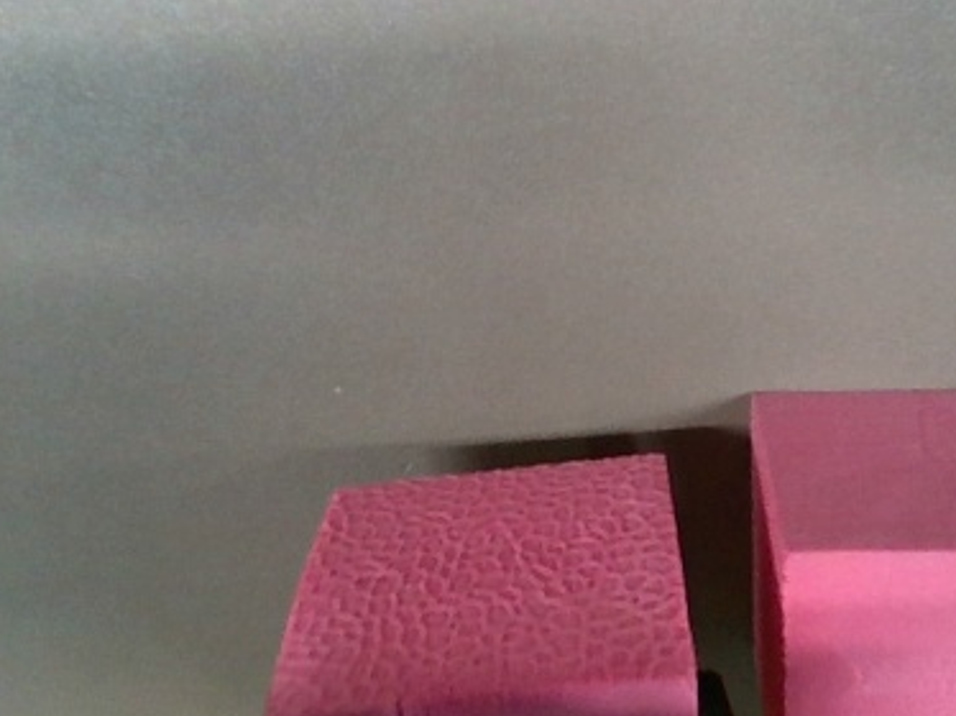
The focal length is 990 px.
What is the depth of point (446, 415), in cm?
20.0
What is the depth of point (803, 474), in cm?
16.1
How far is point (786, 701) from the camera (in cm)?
14.6
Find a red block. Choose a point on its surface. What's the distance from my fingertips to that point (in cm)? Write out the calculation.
Where the fingertips would meet: at (505, 712), depth ≈ 16.4 cm
Red block: at (489, 627), depth ≈ 14.3 cm
Ahead = object depth - fingertip depth = 14.3 - 16.4 = -2.1 cm
Right of the fingertips ≈ -0.1 cm
Down from the fingertips ≈ -2.0 cm
Straight-line distance = sqrt(ahead^2 + right^2 + down^2) = sqrt((-2.1)^2 + (-0.1)^2 + (-2.0)^2) = 2.9 cm
